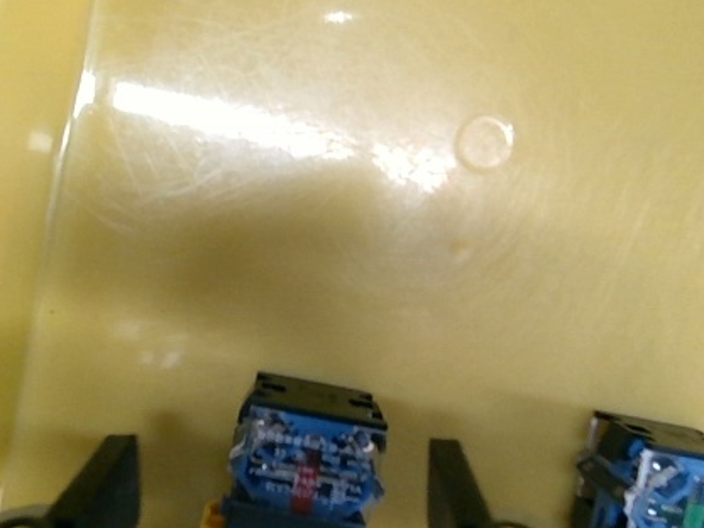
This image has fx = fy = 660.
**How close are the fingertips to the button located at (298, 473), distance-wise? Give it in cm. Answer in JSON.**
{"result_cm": 1.1}

